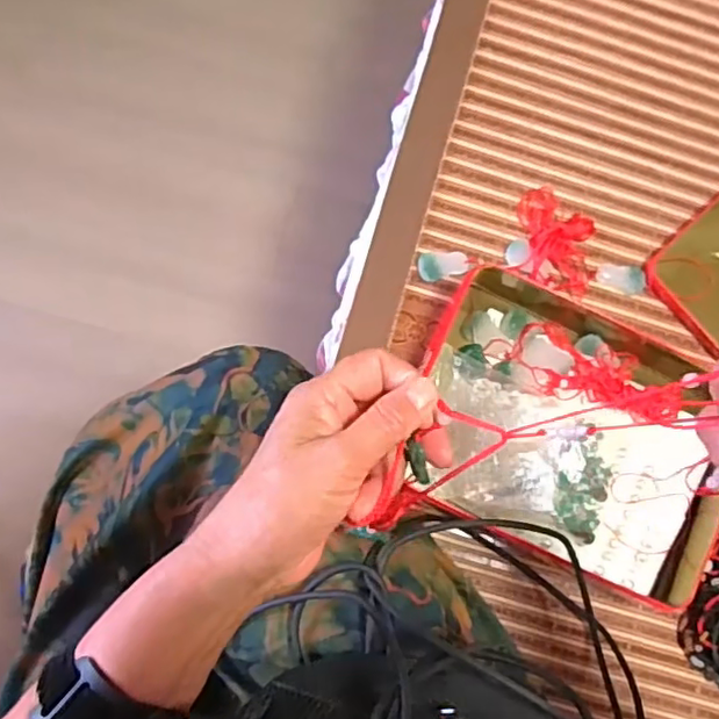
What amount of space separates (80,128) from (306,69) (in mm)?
357

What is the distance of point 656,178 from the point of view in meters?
0.63

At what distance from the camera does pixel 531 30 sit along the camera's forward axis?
2.136 feet

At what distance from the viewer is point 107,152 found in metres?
1.05

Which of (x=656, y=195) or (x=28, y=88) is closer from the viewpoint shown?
(x=656, y=195)

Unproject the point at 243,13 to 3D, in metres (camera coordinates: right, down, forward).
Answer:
(-0.187, -0.534, 1.179)

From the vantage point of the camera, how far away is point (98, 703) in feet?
0.89

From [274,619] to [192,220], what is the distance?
2.405 ft

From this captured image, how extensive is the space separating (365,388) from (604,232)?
1.182 feet

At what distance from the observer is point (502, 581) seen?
1.735ft

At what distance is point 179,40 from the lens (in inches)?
44.57

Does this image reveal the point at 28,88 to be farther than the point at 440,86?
Yes

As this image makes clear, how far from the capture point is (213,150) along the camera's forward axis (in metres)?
1.08

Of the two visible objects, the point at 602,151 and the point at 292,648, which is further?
the point at 602,151

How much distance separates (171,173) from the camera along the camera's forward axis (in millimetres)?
1055

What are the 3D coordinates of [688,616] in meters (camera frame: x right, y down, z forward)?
(0.251, 0.199, 0.518)

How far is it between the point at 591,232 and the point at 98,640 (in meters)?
0.49

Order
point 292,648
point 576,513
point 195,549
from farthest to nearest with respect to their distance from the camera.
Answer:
point 576,513 > point 292,648 > point 195,549

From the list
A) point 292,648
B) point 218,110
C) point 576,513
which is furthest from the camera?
point 218,110

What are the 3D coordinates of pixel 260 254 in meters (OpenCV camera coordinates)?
(-0.145, -0.143, 1.029)

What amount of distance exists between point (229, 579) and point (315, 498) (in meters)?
0.05

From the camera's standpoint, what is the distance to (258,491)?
29.2cm

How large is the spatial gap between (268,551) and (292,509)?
20 millimetres
